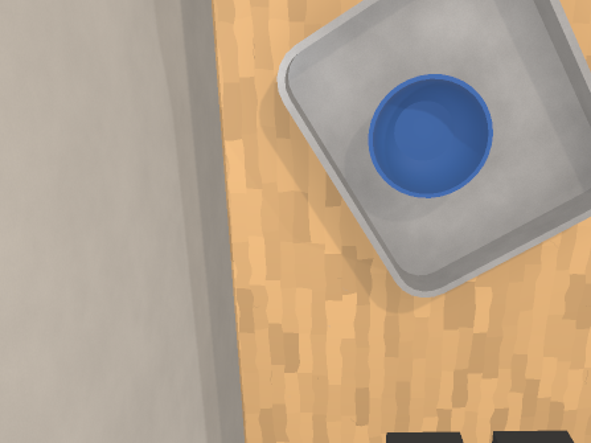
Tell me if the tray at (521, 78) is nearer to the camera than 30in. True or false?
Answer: true
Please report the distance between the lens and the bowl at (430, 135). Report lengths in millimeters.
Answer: Somewhere near 400mm.
